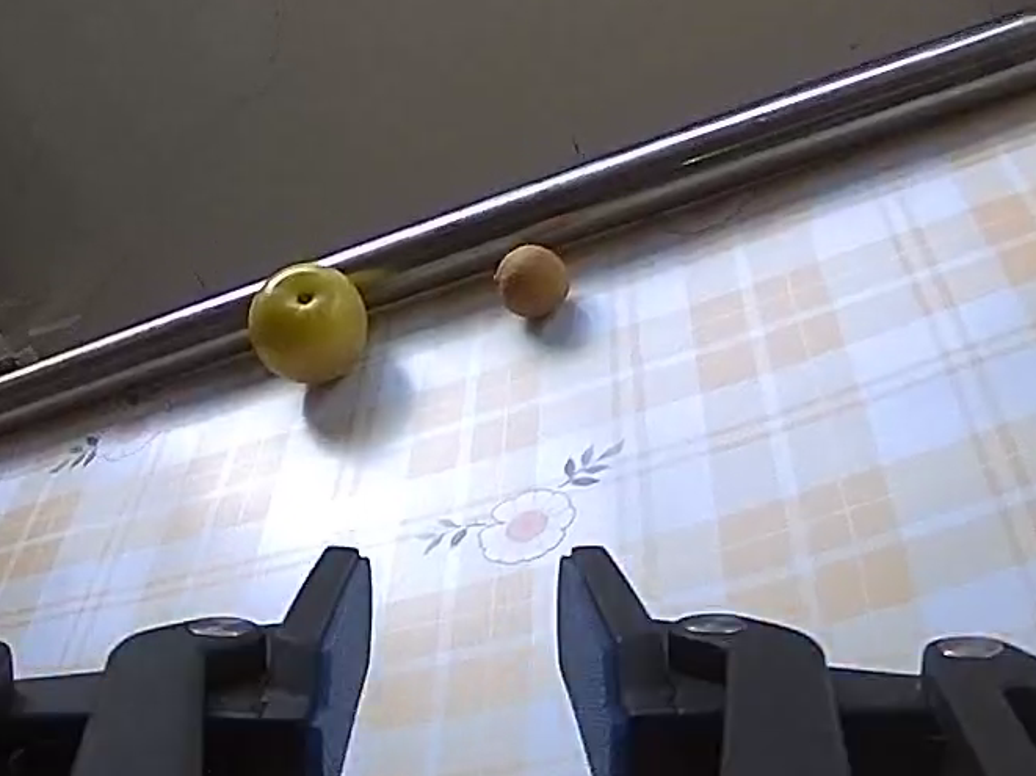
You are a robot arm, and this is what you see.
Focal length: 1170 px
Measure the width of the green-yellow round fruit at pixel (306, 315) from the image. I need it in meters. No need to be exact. Around 0.05 m
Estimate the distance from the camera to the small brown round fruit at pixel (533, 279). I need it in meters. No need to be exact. Around 0.43 m
